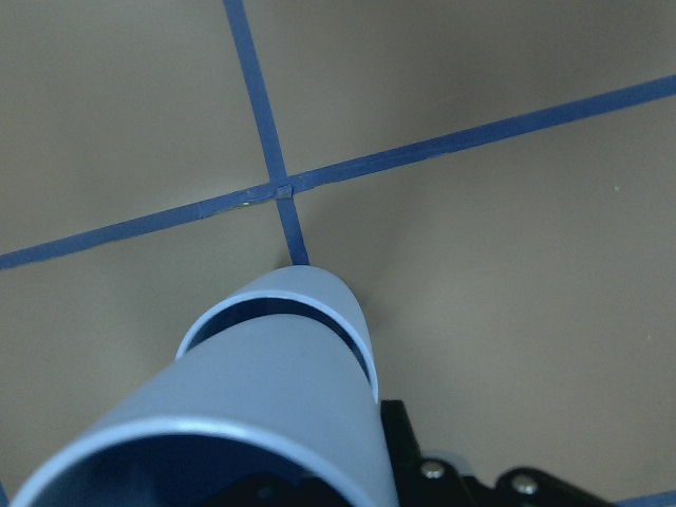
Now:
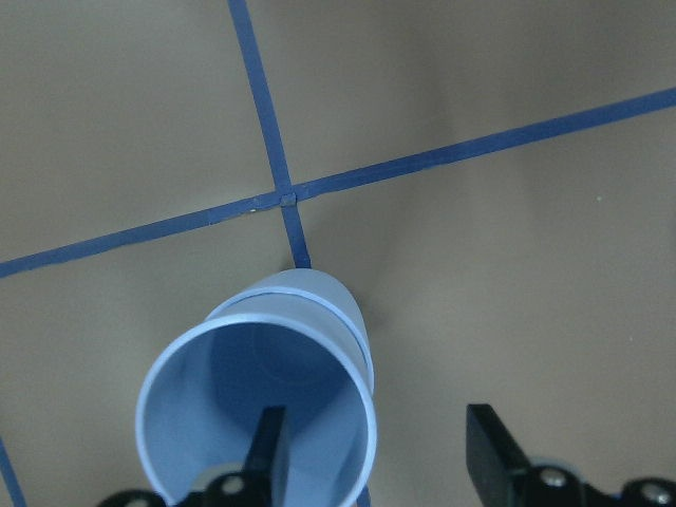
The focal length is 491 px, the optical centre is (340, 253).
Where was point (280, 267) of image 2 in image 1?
[276, 264]
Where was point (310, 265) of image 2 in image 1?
[308, 261]
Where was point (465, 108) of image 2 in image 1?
[472, 92]
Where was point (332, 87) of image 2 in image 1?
[329, 70]
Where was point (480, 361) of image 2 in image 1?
[488, 362]
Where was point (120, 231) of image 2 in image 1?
[106, 227]
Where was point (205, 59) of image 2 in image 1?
[194, 42]
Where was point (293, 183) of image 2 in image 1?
[288, 174]
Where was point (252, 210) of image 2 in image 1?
[246, 203]
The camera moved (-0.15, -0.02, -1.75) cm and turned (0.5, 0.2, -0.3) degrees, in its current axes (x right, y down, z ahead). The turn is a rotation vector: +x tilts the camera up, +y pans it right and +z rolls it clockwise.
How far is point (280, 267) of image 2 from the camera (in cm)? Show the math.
Same point in image 1: (276, 264)
Lens distortion: small
With the camera's turn undone = (276, 264) rotated by (-0.5, -0.2, 0.3) degrees = (274, 268)
Parallax in x = 274 - 280 = -6 px, too small to triangulate
Depth ~ 30.2 cm
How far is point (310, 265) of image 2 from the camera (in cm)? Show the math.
Same point in image 1: (308, 261)
Lens distortion: small
With the camera's turn undone = (308, 261) rotated by (-0.5, -0.2, 0.3) degrees = (306, 265)
Parallax in x = 306 - 310 = -4 px, too small to triangulate
Depth ~ 30.0 cm
